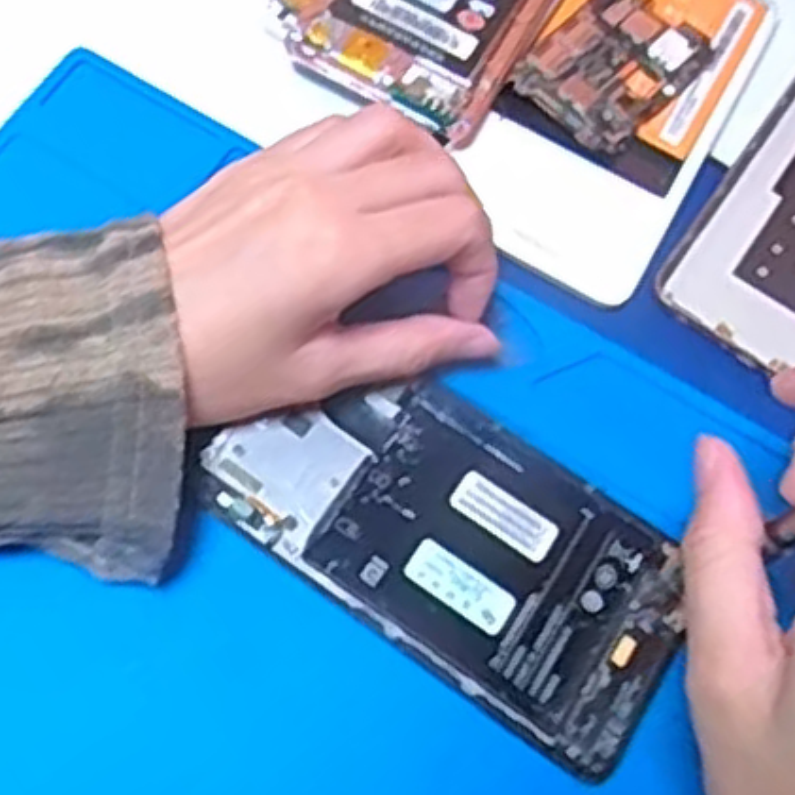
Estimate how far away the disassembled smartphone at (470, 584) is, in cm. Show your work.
Opposite edges: (216, 434), (632, 737)
Physical size across the view ~ 14.9 cm
Size in the image = sqrt((632 - 216)**2 + (737 - 434)**2) = 515 px
Focal length ~ 1170 px
Depth = focal length * physical size / size in the image = 1170 * 14.9 / 515 = 33.9 cm
